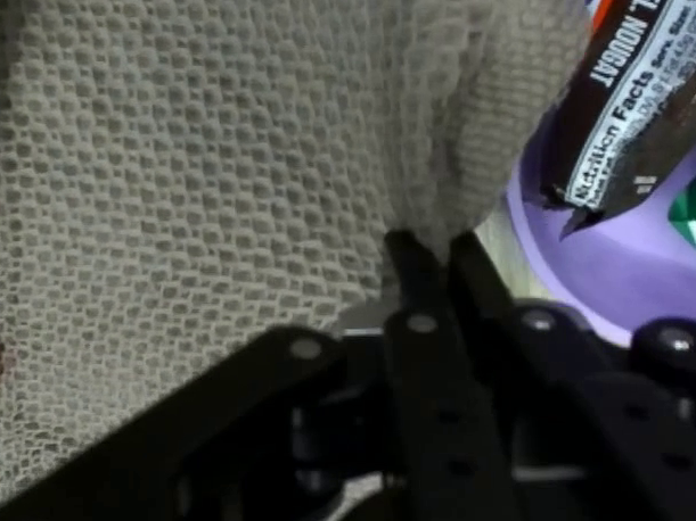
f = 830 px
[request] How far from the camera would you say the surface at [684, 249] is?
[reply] 23.5 cm
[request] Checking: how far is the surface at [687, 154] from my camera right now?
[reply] 21.5 cm
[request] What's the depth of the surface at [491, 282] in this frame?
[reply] 14.3 cm
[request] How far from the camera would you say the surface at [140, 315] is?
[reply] 18.9 cm
